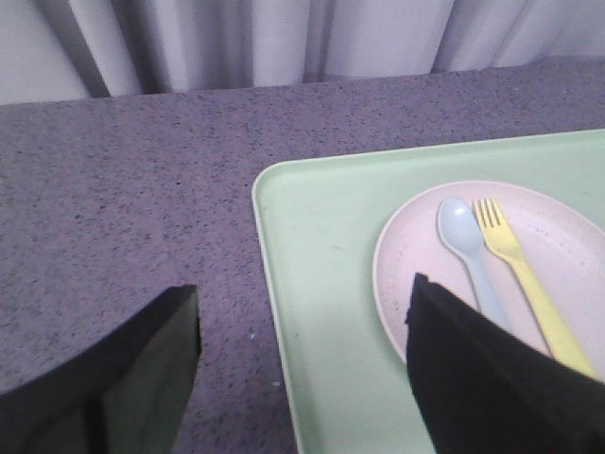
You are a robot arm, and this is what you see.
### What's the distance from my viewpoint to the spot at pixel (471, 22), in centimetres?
47.3 centimetres

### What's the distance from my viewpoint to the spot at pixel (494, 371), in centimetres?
7.7 centimetres

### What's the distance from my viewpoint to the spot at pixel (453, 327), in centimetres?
9.2 centimetres

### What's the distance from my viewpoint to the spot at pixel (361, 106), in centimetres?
46.2 centimetres

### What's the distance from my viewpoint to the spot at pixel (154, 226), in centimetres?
36.6 centimetres

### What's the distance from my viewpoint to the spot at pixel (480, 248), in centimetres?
37.0 centimetres

